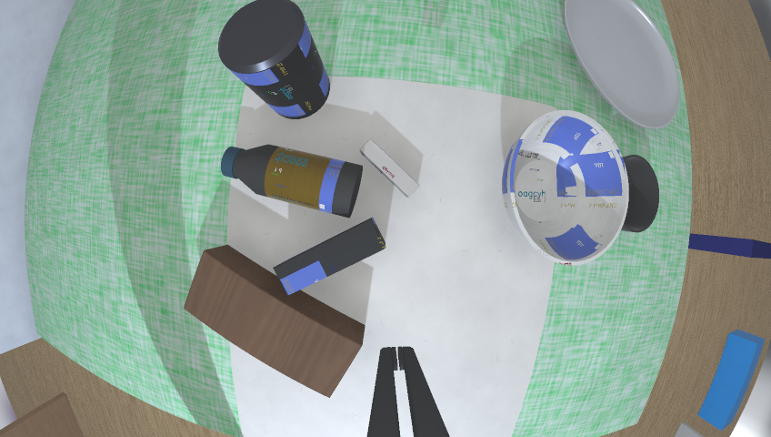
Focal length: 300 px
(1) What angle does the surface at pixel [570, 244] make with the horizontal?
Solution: around 64°
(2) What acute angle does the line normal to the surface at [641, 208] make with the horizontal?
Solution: around 4°
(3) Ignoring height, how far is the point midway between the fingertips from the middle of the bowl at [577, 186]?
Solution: around 7 in
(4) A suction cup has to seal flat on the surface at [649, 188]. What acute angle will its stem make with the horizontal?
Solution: around 2°
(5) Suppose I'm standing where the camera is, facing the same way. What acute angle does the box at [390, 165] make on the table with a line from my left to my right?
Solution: around 44°
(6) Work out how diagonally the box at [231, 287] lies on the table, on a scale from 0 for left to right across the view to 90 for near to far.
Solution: around 29°
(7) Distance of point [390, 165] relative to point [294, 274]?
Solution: around 5 in
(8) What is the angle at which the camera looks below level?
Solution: around 88°
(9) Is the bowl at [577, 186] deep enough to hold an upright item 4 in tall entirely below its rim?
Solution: nope
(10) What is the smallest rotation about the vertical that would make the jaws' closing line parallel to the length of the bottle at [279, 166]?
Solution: around 15°
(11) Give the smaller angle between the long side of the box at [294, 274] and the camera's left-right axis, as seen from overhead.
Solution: around 26°
